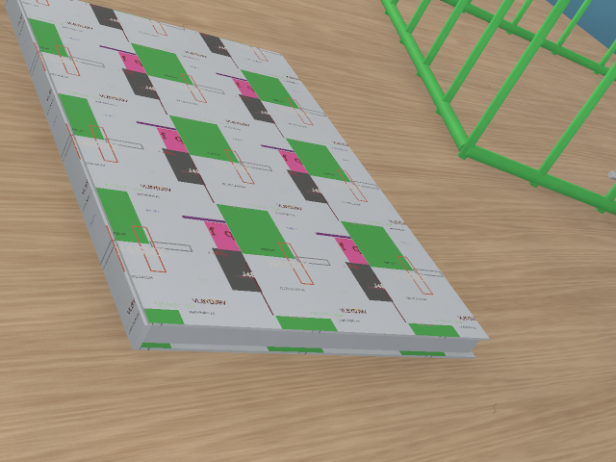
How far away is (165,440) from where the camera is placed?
23.2 centimetres

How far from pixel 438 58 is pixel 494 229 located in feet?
0.73

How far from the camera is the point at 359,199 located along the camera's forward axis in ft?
1.21

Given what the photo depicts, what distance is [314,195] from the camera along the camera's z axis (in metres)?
0.35

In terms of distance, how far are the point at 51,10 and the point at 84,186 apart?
11.7 cm

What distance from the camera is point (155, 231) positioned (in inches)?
11.16

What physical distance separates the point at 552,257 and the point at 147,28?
0.720 ft

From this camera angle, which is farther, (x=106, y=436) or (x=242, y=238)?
(x=242, y=238)

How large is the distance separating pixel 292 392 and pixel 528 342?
0.429 ft

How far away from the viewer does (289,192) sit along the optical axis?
345 mm

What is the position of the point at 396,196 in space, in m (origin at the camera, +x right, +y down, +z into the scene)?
(0.040, -0.016, 0.412)

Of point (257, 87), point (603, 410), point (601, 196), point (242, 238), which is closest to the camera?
point (242, 238)

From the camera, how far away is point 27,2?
370 millimetres

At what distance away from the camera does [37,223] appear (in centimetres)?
27.7

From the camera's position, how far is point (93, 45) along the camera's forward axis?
367 mm

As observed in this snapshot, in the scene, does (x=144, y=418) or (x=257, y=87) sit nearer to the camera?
(x=144, y=418)

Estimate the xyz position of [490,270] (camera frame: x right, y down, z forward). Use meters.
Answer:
(0.080, 0.017, 0.397)

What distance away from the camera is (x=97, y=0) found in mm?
432

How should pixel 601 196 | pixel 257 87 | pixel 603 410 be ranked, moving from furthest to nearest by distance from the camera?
pixel 601 196 → pixel 257 87 → pixel 603 410

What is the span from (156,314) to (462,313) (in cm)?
12.8

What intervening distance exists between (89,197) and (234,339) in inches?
2.61

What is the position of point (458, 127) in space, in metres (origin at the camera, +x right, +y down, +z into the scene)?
(0.083, -0.057, 0.501)

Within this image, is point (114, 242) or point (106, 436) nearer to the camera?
point (106, 436)
